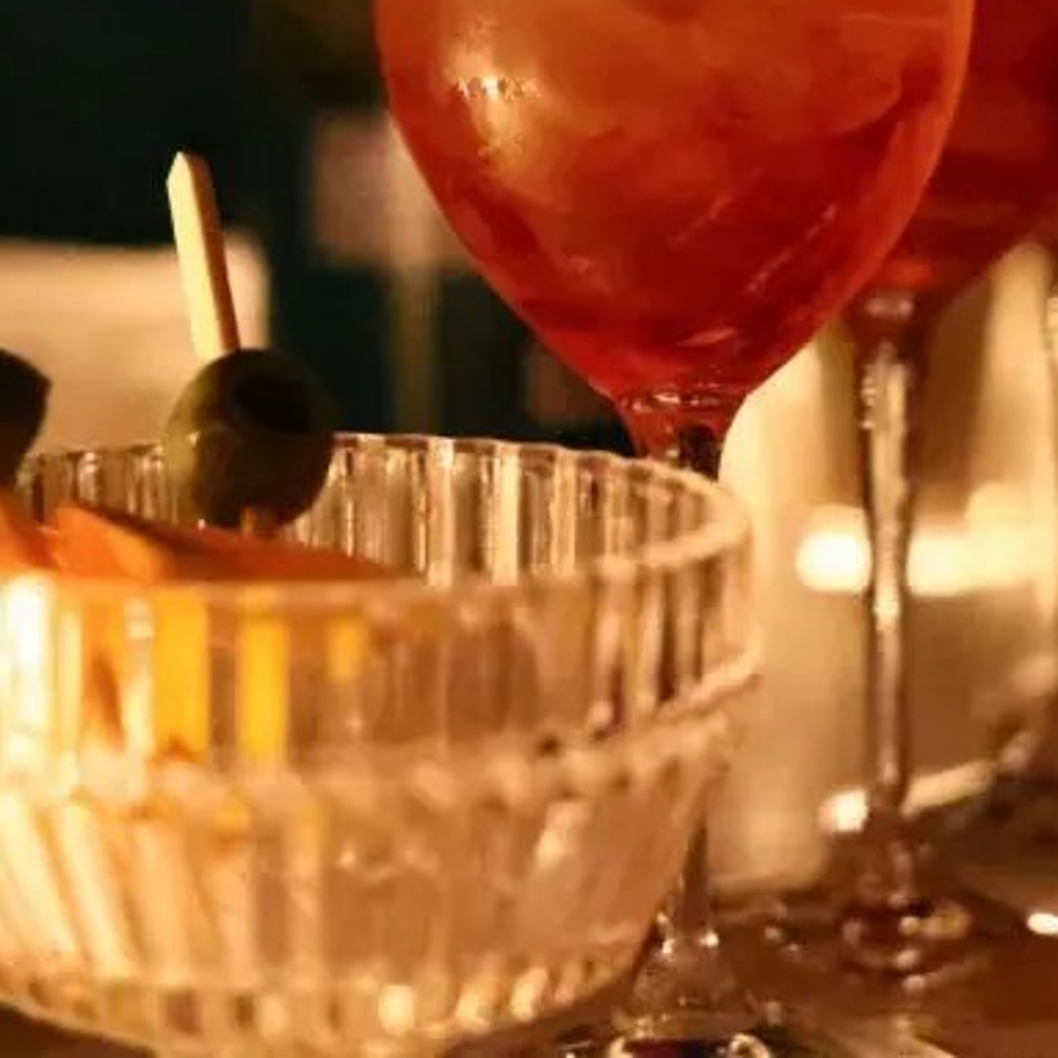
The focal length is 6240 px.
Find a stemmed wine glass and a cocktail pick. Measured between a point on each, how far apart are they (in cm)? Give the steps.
Stemmed wine glass: pixel (1006, 128), depth ≈ 98.5 cm
Cocktail pick: pixel (238, 390), depth ≈ 84.3 cm
Gap in the image plane ≈ 11.8 cm
Depth gap = 98.5 - 84.3 = 14.2 cm
Total distance = √(gap in the image plane² + depth gap²) = √(11.8² + 14.2²) = 18.5 cm
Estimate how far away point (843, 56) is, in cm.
87.4
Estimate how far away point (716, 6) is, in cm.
86.6
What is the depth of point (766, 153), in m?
0.872
